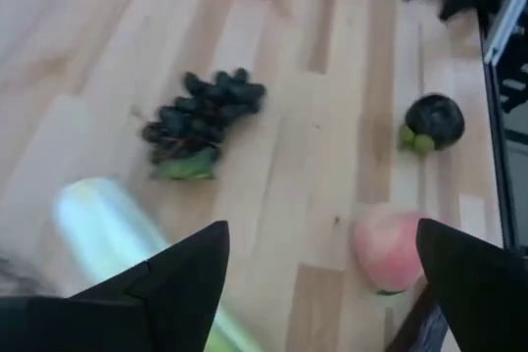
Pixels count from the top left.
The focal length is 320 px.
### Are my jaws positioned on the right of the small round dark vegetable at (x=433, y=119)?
no

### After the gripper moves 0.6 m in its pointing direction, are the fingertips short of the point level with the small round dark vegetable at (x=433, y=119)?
no

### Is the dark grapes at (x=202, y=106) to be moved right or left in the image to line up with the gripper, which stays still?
right

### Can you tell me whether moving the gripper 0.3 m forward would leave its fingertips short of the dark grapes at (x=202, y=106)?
no

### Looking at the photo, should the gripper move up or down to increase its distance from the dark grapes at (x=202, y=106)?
down

